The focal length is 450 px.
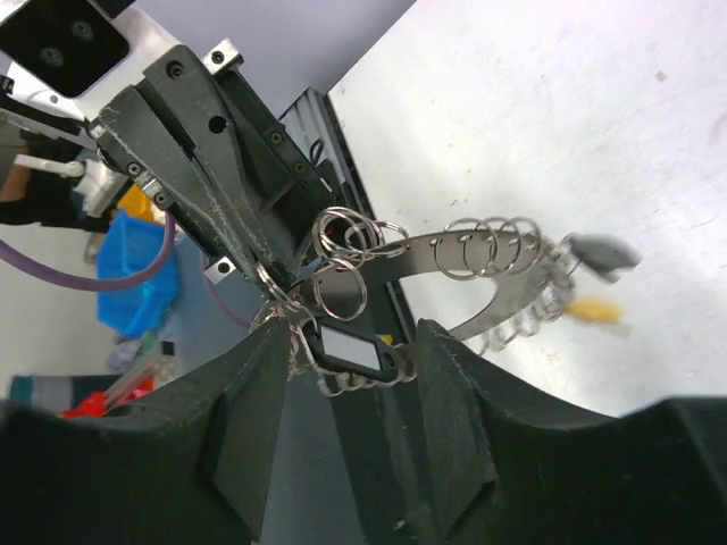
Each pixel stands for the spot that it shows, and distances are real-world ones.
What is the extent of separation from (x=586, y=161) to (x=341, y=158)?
1.226ft

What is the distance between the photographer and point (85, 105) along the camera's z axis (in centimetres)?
21.2

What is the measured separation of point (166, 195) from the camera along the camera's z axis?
0.214 m

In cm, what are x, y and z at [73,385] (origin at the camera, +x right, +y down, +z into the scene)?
(-136.6, 54.4, 209.9)

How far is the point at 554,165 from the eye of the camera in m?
0.476

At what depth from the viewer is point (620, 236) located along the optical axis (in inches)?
16.29

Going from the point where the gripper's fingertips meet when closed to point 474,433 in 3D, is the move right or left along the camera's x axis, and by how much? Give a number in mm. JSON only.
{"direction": "right", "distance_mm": 22}

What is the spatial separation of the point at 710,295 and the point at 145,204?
1.030m

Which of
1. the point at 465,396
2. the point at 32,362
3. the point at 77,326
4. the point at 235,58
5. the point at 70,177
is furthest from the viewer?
the point at 77,326

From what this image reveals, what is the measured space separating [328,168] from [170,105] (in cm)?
52.9

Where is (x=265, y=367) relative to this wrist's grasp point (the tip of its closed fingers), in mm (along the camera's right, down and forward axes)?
(-21, 5, -40)

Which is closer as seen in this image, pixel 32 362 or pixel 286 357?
pixel 286 357

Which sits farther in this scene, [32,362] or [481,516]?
[32,362]

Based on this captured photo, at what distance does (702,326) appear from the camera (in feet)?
1.167

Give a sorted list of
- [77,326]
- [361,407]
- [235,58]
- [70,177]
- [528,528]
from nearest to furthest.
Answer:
1. [528,528]
2. [235,58]
3. [361,407]
4. [70,177]
5. [77,326]

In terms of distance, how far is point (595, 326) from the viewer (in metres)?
0.408

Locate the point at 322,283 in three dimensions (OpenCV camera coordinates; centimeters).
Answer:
(-1.4, 0.4, 15.5)

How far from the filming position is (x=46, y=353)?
2234mm

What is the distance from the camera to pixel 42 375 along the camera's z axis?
202.1 cm

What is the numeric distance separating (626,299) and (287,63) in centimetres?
65.4

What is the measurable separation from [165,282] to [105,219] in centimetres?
89.6

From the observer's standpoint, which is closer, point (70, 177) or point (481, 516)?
point (481, 516)

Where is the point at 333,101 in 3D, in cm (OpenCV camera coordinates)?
(-4.9, -29.6, 78.0)

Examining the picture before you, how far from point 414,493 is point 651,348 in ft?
0.913

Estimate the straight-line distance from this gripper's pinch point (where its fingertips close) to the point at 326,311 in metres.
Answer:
0.011

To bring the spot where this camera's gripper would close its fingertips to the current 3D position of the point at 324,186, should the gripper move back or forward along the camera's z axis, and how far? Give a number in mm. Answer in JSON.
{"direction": "forward", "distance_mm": 77}

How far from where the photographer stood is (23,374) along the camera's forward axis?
6.931 ft
